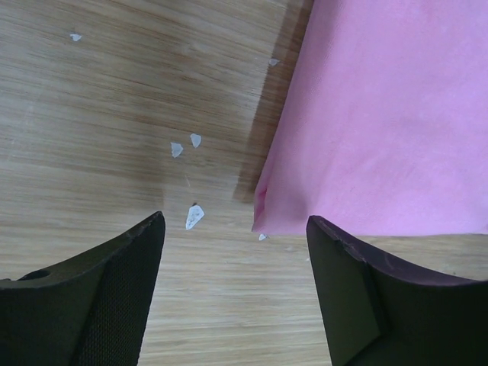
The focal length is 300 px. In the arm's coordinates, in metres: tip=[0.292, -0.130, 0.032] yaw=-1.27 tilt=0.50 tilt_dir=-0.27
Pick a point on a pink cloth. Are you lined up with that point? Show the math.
Pink cloth: pixel (378, 152)
Where the gripper would land: (227, 201)
Error right in the image ≈ 0.075 m
Error up in the image ≈ 0.030 m
Image right, in the arm's axes = (cos(yaw), sin(yaw)) = (cos(-1.27), sin(-1.27)) = (0.296, -0.955)
Image up, in the arm's axes = (-sin(yaw), cos(yaw)) = (0.955, 0.296)
Move = error right × image right + error up × image up = 0.075 × (0.296, -0.955) + 0.030 × (0.955, 0.296) = (0.051, -0.063) m
Target = tip + move = (0.292, -0.130) + (0.051, -0.063) = (0.343, -0.193) m
Length of the move = √(0.051² + (-0.063)²) = 0.081 m
Lined up (within 0.02 m)? 0.081 ≥ 0.02, so no
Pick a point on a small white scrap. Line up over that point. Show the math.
Small white scrap: pixel (195, 213)
Where the gripper would land: (227, 201)
Error right in the image ≈ -0.018 m
Error up in the image ≈ -0.005 m
Image right, in the arm's axes = (cos(yaw), sin(yaw)) = (cos(-1.27), sin(-1.27)) = (0.296, -0.955)
Image up, in the arm's axes = (-sin(yaw), cos(yaw)) = (0.955, 0.296)
Move = error right × image right + error up × image up = -0.018 × (0.296, -0.955) + (-0.005) × (0.955, 0.296) = (-0.010, 0.016) m
Target = tip + move = (0.292, -0.130) + (-0.010, 0.016) = (0.282, -0.114) m
Length of the move = √((-0.010)² + 0.016²) = 0.019 m
Already lined up (within 0.02 m)? 0.019 < 0.02, so yes
